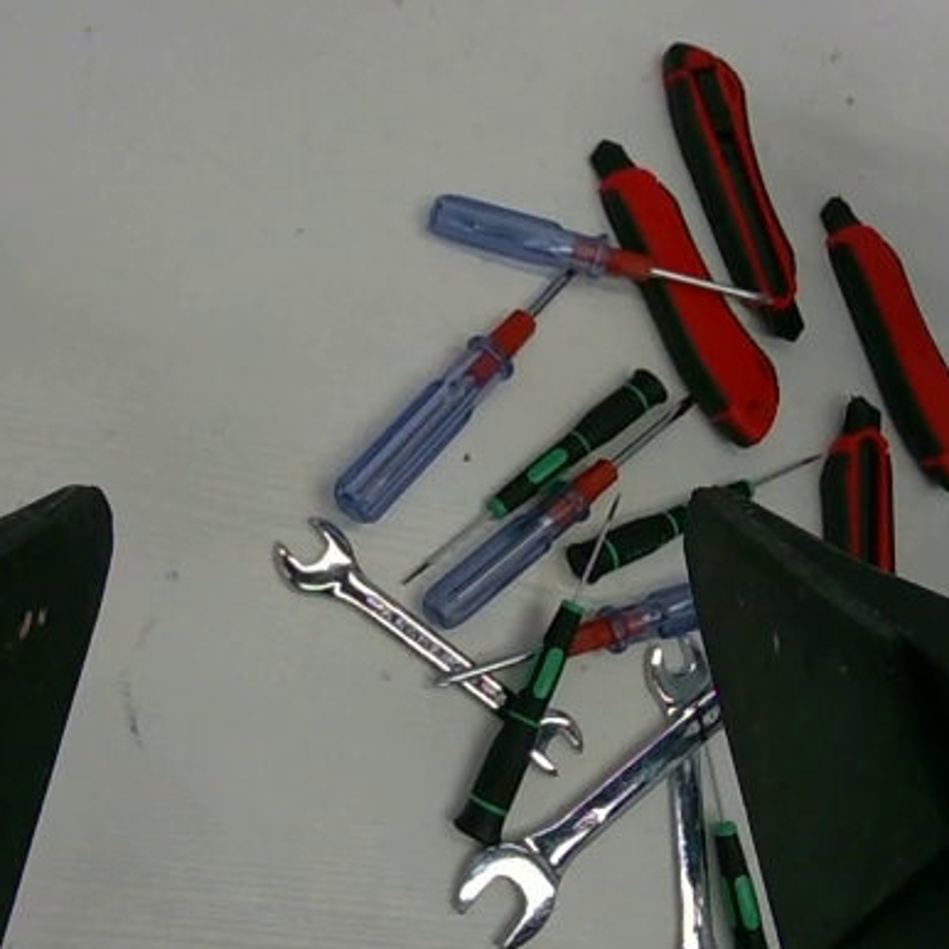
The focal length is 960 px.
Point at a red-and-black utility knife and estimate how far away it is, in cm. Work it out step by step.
Location: (706, 102)
Endpoints: (689, 45), (776, 334)
Span in the image = √((776 - 689)² + (334 - 45)²) = 302 px
Real span ≈ 15.3 cm
Depth = focal length · real span / span in the image = 960 · 15.3 / 302 = 48.6 cm
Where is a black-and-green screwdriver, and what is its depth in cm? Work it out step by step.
Location: (640, 392)
Endpoints: (405, 584), (657, 380)
Span in the image = √((657 - 405)² + (584 - 380)²) = 324 px
Real span ≈ 14.5 cm
Depth = focal length · real span / span in the image = 960 · 14.5 / 324 = 43.0 cm
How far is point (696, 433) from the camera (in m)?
0.45
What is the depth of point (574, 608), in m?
0.38
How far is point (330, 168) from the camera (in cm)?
42.2
